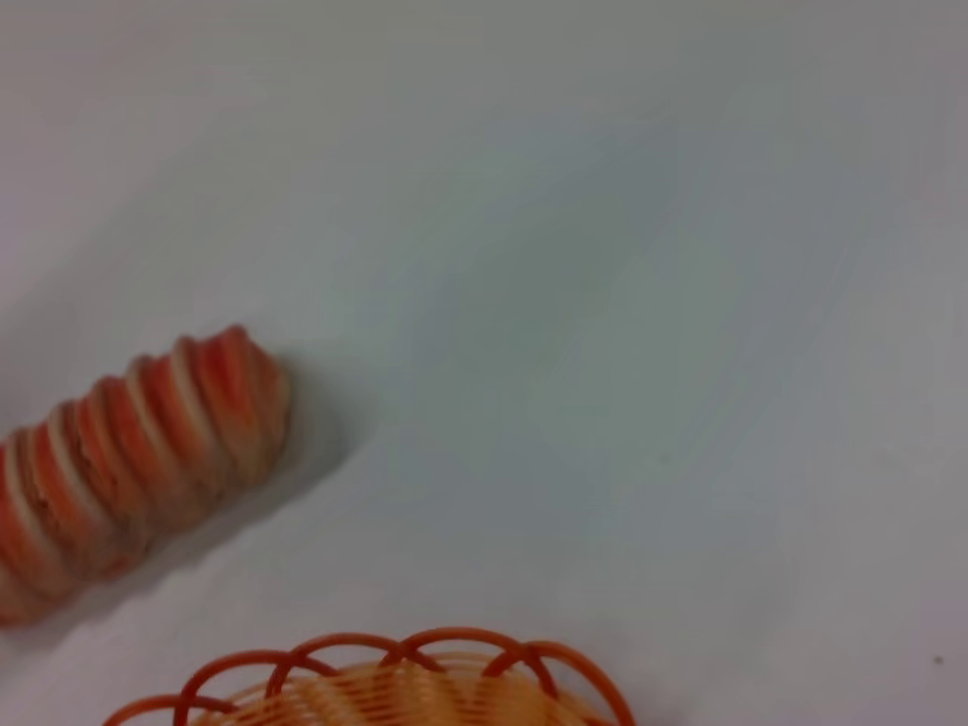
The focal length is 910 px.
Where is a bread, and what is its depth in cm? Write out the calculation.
Position in the image: (129, 469)
Opposite edges: (83, 396), (168, 539)
Size in pixels = √((168 − 83)² + (539 − 396)²) = 166 px
Real size ≈ 5.8 cm
Depth = focal length × real size ÷ size in pixels = 910 × 5.8 ÷ 166 = 31.8 cm
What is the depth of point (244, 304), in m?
0.38
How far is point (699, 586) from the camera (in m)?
0.27
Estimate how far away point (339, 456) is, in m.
0.33
